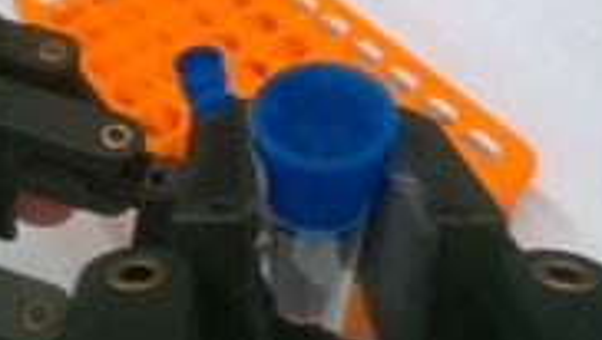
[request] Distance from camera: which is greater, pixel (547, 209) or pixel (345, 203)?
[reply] It would be pixel (547, 209).
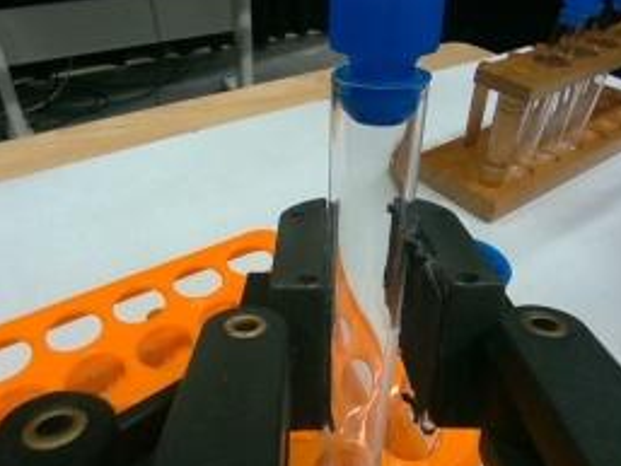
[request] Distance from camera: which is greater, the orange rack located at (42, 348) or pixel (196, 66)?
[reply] It would be pixel (196, 66).
